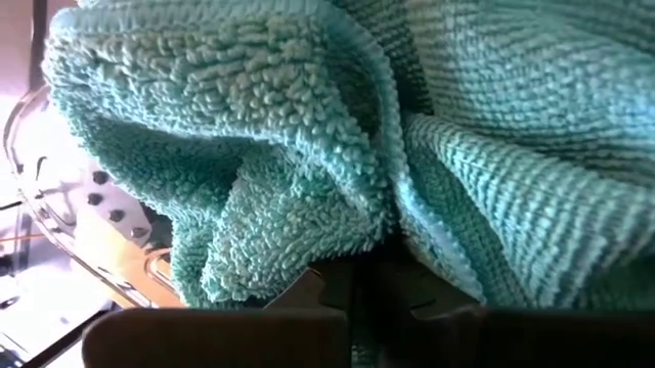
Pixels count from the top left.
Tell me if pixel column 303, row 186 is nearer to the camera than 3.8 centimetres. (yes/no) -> No
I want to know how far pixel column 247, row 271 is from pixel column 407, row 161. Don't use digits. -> Five centimetres
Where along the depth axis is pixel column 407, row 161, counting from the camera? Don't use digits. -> Eight centimetres
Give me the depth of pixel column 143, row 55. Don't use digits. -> Seven centimetres
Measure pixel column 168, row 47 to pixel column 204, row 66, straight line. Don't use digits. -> One centimetre
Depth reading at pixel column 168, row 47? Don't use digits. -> Seven centimetres
